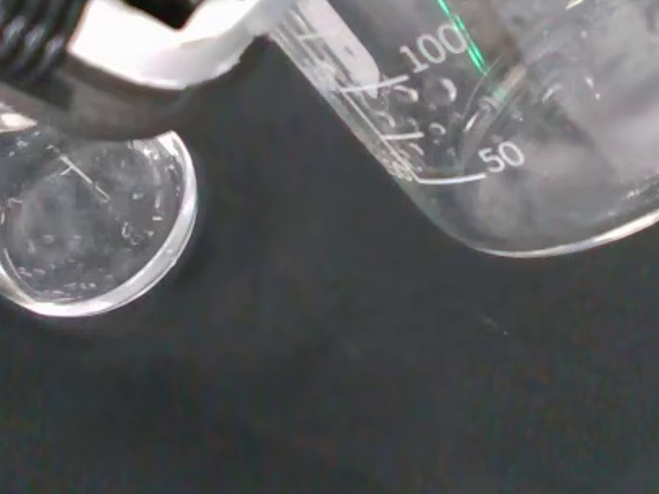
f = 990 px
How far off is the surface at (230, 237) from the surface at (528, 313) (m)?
roughly 0.083 meters
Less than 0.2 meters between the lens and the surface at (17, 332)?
no
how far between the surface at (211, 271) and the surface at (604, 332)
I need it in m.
roughly 0.104 meters
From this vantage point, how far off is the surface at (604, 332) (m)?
roughly 0.237 meters
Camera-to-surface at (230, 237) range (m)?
roughly 0.270 meters
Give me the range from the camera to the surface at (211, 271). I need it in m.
roughly 0.267 meters
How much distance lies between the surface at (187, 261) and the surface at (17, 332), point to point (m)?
roughly 0.050 meters
